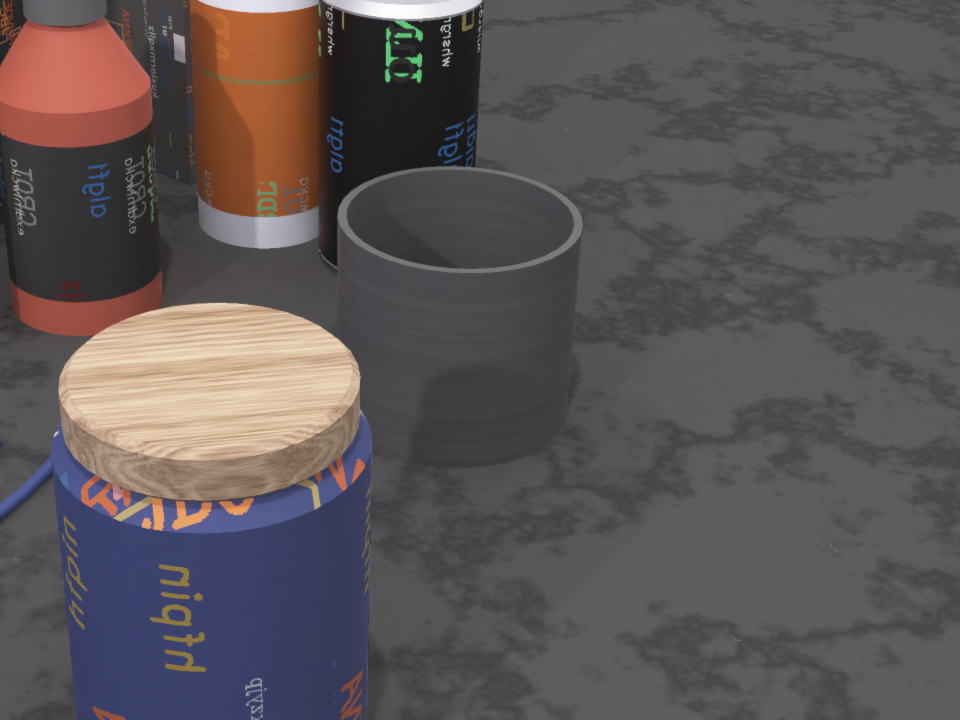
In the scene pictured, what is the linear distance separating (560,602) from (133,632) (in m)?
0.17

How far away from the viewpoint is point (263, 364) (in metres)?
0.41

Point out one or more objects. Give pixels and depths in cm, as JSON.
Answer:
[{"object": "jar", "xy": [215, 518], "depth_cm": 38.5}]

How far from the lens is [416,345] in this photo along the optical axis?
1.858 feet

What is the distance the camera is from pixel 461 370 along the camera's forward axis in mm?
569

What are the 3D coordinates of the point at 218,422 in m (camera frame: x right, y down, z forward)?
(-0.061, 0.014, 0.388)

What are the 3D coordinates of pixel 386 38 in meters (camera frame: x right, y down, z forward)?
(-0.036, -0.124, 0.645)

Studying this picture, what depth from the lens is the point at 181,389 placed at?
0.40 metres

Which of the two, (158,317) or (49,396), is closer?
(158,317)

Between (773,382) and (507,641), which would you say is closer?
(507,641)

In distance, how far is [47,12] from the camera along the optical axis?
0.60 meters

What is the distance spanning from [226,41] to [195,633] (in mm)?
347

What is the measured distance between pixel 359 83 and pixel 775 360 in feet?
0.65

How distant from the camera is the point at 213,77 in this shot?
695mm

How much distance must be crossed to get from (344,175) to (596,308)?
0.12 m

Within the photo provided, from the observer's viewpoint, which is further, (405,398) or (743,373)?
(743,373)

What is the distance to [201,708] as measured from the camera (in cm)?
41.1

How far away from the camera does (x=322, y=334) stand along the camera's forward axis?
16.74 inches
